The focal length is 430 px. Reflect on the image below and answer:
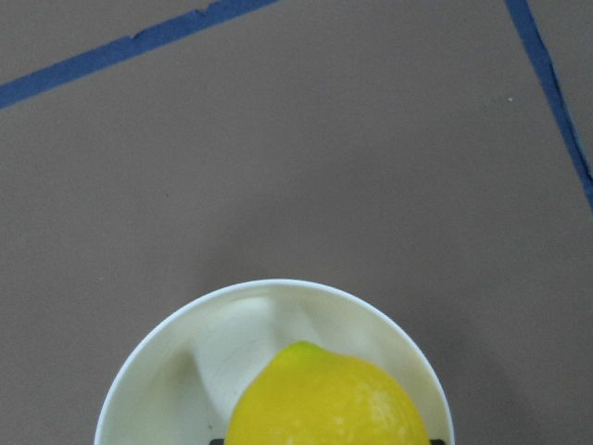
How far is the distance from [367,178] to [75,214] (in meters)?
0.128

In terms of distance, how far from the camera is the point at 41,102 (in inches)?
7.30

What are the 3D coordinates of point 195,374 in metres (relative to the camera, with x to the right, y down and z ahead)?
(-0.042, 0.061, 0.176)

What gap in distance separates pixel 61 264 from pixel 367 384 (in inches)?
5.38

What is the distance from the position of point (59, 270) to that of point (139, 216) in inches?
1.62

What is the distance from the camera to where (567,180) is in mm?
193

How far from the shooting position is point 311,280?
189 millimetres

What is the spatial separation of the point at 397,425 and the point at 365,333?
0.119 ft

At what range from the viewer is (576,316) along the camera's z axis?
0.191 metres

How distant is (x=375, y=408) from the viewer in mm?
151

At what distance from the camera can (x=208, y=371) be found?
0.177 m

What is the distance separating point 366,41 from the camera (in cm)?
19.1

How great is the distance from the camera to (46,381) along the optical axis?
18.5 cm

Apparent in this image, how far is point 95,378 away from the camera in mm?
185

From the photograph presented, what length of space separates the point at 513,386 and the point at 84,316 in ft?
0.625

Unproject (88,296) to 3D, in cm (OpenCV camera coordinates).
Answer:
(-9.0, 3.1, 18.6)

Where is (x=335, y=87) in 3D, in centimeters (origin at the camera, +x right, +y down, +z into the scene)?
(1.7, -6.0, 19.0)

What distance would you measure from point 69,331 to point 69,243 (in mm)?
38
